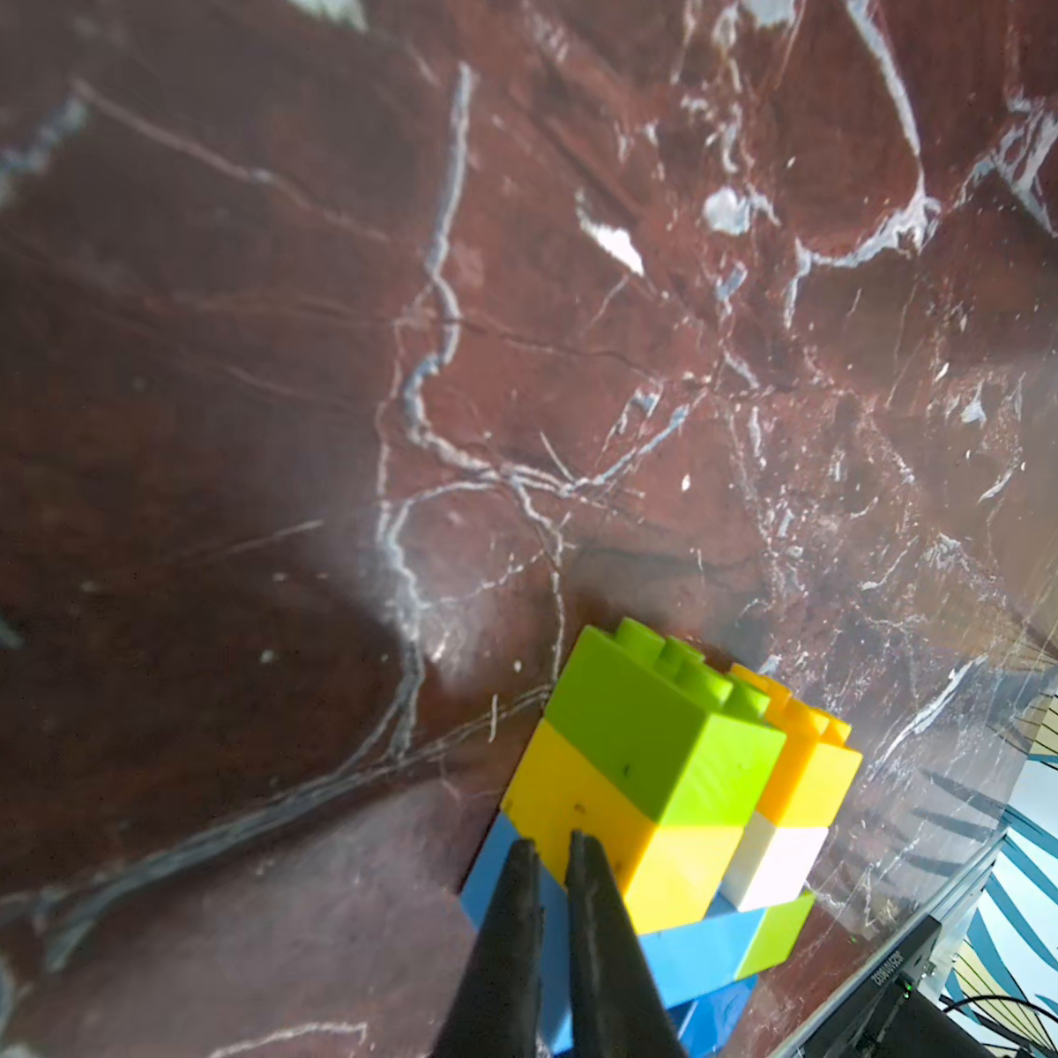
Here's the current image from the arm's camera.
- Which side of the orange-yellow brick at (815, 769) would you tap to send it away from the middle of the picture, right or left?
= left
- If air were blown at the orange-yellow brick at (815, 769) from the photo's middle outward, which way would the orange-yellow brick at (815, 769) be pushed, right or left?
= right
